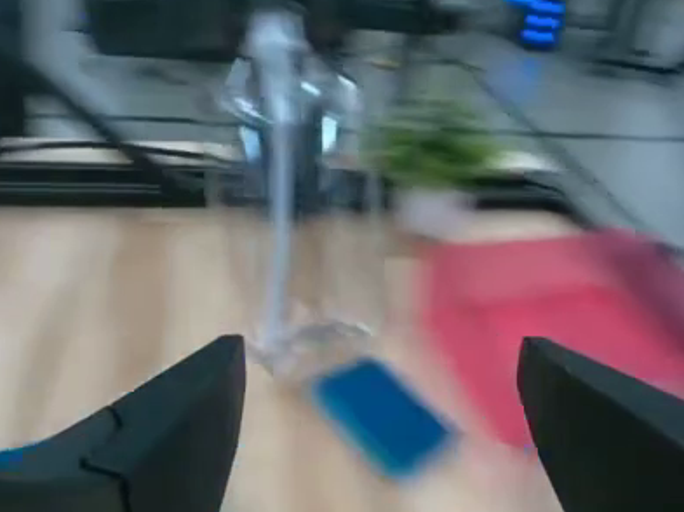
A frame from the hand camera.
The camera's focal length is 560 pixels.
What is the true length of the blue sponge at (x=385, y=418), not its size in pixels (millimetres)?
I'd put the blue sponge at (x=385, y=418) at 104 mm.
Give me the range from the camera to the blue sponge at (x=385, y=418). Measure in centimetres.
About 44.1 cm.
